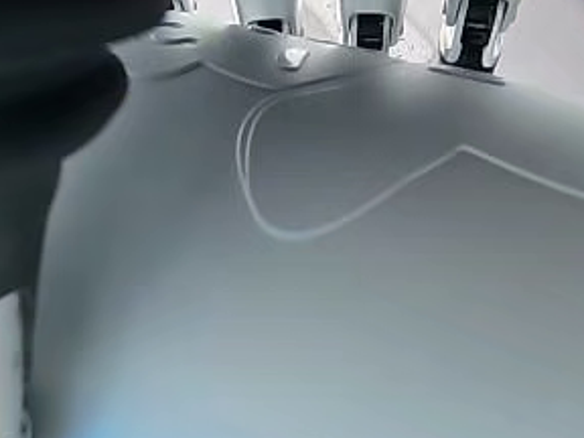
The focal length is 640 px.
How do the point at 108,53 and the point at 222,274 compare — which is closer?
the point at 108,53

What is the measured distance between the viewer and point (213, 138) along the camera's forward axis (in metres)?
0.100

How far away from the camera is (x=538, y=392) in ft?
0.294

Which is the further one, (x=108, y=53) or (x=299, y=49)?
(x=299, y=49)

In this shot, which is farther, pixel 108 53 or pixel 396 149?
pixel 396 149

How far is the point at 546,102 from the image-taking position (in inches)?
4.38

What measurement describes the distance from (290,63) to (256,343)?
4.8cm

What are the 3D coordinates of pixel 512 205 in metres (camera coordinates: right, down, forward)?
(0.033, -0.002, 0.096)

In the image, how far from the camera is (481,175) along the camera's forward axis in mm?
98

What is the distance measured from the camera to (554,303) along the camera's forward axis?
0.300 ft

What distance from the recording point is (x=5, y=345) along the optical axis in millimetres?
76

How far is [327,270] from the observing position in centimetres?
9.2

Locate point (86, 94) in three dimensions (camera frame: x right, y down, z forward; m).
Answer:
(-0.020, -0.012, 0.064)

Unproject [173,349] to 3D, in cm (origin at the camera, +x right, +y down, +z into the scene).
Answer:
(-1.7, 1.8, 9.3)

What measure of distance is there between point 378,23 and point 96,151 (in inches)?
3.83

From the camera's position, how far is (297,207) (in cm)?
9.5

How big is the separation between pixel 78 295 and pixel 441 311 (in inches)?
2.04

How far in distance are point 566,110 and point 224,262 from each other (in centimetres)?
6.6

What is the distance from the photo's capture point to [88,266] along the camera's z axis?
0.311 ft

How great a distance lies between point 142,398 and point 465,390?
45mm
